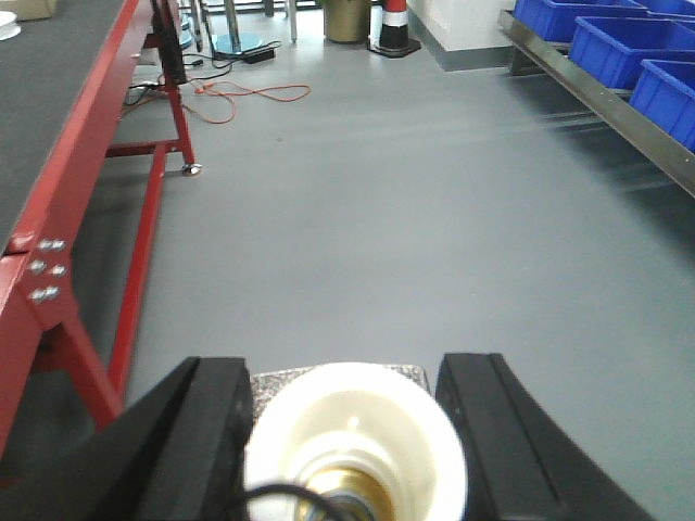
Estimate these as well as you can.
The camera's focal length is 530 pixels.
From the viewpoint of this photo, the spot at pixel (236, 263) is 1.80 metres away.
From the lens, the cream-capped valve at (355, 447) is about 0.11 metres away.
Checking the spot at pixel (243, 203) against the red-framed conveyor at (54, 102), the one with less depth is the red-framed conveyor at (54, 102).
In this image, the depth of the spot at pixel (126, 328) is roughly 1.45 metres.
